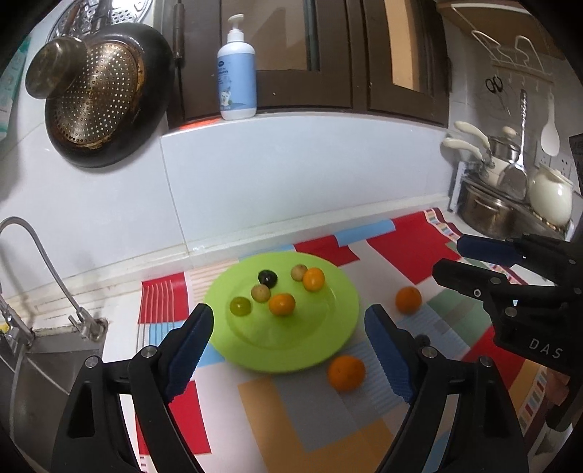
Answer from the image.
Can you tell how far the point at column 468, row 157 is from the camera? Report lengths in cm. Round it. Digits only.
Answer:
51
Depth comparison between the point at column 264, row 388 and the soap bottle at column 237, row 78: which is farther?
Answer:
soap bottle at column 237, row 78
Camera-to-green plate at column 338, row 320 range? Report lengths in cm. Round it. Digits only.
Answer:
28
